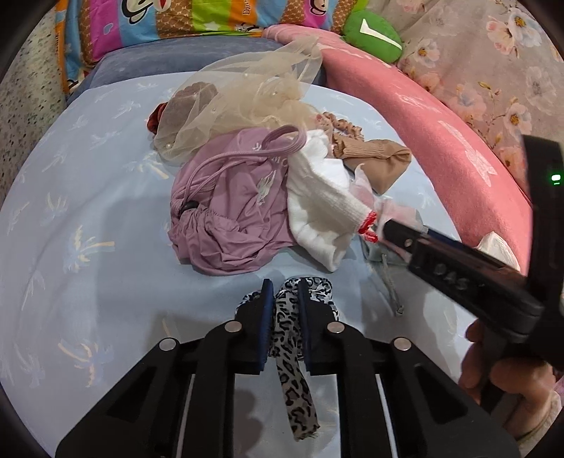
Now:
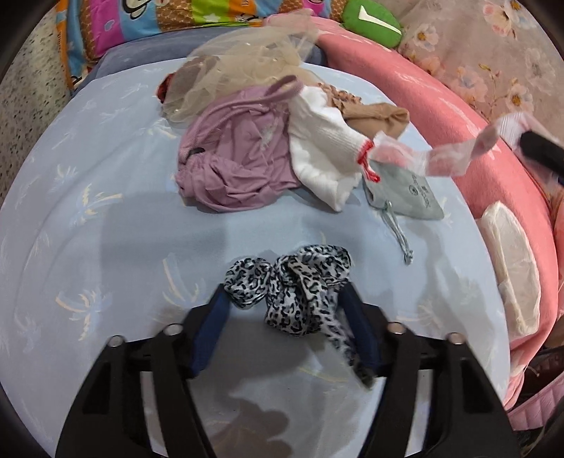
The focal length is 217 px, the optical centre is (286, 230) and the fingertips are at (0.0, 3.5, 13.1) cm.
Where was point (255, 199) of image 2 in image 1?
[251, 263]
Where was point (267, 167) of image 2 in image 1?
[263, 225]
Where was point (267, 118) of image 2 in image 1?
[264, 168]
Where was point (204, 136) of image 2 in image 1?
[198, 188]
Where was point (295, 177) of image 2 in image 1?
[292, 237]
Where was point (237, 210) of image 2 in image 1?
[233, 273]
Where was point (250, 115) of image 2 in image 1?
[246, 165]
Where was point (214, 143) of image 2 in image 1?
[208, 192]
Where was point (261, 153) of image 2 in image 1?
[257, 209]
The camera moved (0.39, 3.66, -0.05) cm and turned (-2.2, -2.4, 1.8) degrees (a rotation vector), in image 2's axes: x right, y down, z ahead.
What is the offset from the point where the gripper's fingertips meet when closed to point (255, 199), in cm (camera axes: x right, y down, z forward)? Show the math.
In image 1: (251, 263)
Lens distortion: small
Corrected for the turn = (251, 263) rotated by (2.2, 2.4, -1.8) degrees = (261, 255)
Disparity in y = 255 - 199 = 56 px
Pixels from centre = 255 - 230 = 25 px
Depth = (focal length * move down - pixels from centre * move ahead) / disparity = (217 * 3.66 - 25 * (-0.05)) / 56 = (794.22 - (-1.25)) / 56 = 795.47 / 56 = 14.2 cm
Right of the camera = (x - centre x) * depth / focal length = (255 - 286) * 14.2 / 217 = -2.0 cm
Down from the camera = (y - centre y) * depth / focal length = (199 - 230) * 14.2 / 217 = -2.0 cm
Offset = (right, down, depth) - fingertips = (-2.0, -2.0, 14.2) - (0.0, 3.5, 13.1) = (-2.0, -5.5, 1.1) cm
Would the fingertips close on that exact spot? no
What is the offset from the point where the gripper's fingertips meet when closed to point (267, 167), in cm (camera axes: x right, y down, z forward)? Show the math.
In image 1: (263, 225)
Lens distortion: small
Corrected for the turn = (263, 225) rotated by (2.2, 2.4, -1.8) degrees = (272, 217)
Disparity in y = 217 - 167 = 50 px
Pixels from centre = 217 - 230 = -13 px
Depth = (focal length * move down - pixels from centre * move ahead) / disparity = (217 * 3.66 - (-13) * (-0.05)) / 50 = (794.22 - 0.65) / 50 = 793.57 / 50 = 15.9 cm
Right of the camera ~ -1.5 cm
Down from the camera ~ -4.8 cm
Offset = (right, down, depth) - fingertips = (-1.5, -4.8, 15.9) - (0.0, 3.5, 13.1) = (-1.5, -8.3, 2.8) cm
Would the fingertips close on that exact spot? no
